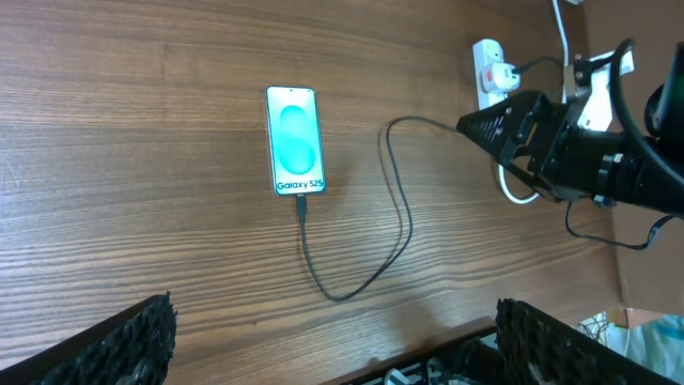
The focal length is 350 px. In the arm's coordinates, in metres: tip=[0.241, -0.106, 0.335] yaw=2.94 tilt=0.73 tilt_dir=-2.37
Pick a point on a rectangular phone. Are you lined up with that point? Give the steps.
Rectangular phone: at (291, 101)
Where the gripper would land if lowered straight down: (208, 254)
Offset right in the image ≈ 0.093 m
Offset up in the image ≈ 0.204 m
Image right, in the arm's axes = (cos(yaw), sin(yaw)) = (cos(2.94), sin(2.94)) = (-0.980, 0.200)
Image up, in the arm's axes = (-sin(yaw), cos(yaw)) = (-0.200, -0.980)
Move = offset right · image right + offset up · image up = 0.093 · (-0.980, 0.200) + 0.204 · (-0.200, -0.980) = (-0.132, -0.181) m
Goal = tip + move = (0.241, -0.106) + (-0.132, -0.181) = (0.109, -0.287) m
Distance to move = √((-0.132)² + (-0.181)²) = 0.224 m
Lined up (within 0.02 m)? 0.224 ≥ 0.02, so no
